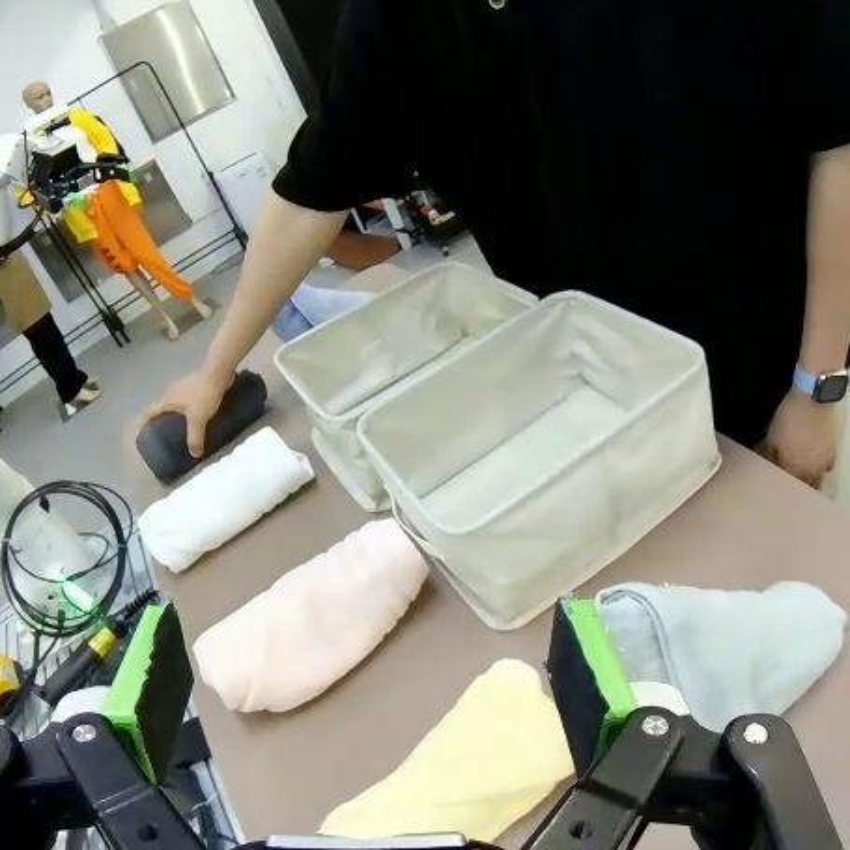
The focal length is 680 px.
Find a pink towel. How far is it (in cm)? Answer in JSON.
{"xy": [281, 652], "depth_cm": 57.6}
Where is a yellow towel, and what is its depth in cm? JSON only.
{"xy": [495, 757], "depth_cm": 42.9}
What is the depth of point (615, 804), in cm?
7.8
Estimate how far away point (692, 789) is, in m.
0.086
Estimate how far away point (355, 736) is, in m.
0.549
